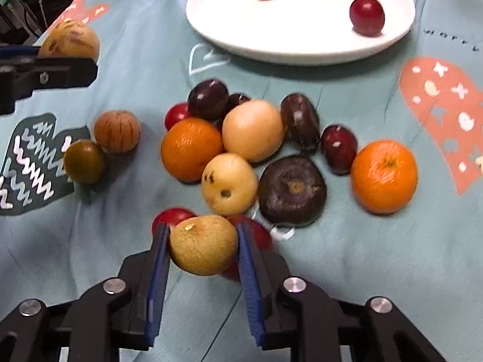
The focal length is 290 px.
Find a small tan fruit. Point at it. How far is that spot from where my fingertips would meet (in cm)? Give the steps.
Where the fingertips would meet: pixel (207, 238), depth ≈ 12.9 cm
Small tan fruit: pixel (205, 242), depth ≈ 10.4 cm
Ahead = object depth - fingertip depth = 10.4 - 12.9 = -2.5 cm
Right of the fingertips ≈ -0.1 cm
Down from the fingertips ≈ -0.6 cm
Total distance = √(ahead² + right² + down²) = √((-2.5)² + (-0.1)² + (-0.6)²) = 2.6 cm
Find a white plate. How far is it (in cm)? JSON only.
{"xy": [307, 27], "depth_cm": 26.5}
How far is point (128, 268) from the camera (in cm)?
8.9
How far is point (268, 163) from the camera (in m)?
0.204
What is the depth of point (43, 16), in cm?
144.8
